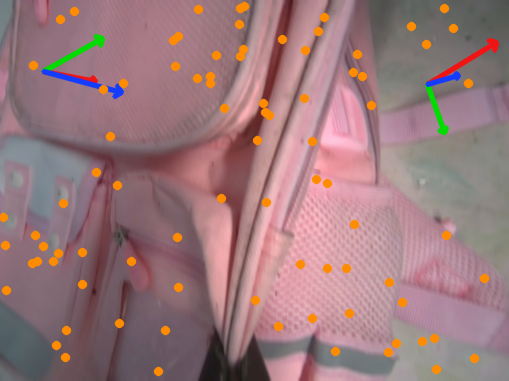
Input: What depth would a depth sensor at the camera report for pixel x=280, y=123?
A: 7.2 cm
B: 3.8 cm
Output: A
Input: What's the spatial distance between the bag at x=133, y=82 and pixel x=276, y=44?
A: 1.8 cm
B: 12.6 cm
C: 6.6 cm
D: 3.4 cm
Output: C
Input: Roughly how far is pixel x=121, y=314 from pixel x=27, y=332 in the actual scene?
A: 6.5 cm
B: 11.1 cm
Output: B
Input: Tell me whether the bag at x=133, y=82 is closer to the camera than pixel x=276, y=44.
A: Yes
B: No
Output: B
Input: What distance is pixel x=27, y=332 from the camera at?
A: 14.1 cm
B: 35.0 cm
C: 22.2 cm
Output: A
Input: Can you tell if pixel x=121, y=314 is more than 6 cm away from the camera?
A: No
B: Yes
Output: B
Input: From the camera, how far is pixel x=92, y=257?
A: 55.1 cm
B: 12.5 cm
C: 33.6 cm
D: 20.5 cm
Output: B
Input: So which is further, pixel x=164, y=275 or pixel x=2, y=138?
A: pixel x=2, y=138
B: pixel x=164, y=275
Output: A
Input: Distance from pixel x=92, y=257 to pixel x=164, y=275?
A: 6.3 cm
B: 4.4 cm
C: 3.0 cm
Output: A
